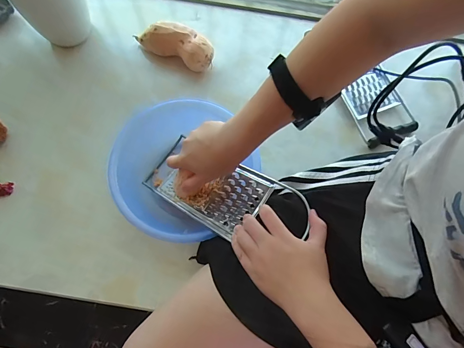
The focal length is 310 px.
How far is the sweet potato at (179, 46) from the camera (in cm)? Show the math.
Endpoints: (133, 35), (208, 68)
Physical span: about 15.7 cm
Span in the image = sqrt((208 - 133)^2 + (68 - 35)^2) = 82 px
Distance = focal length * physical span / span in the image = 310 * 15.7 / 82 = 59.4 cm
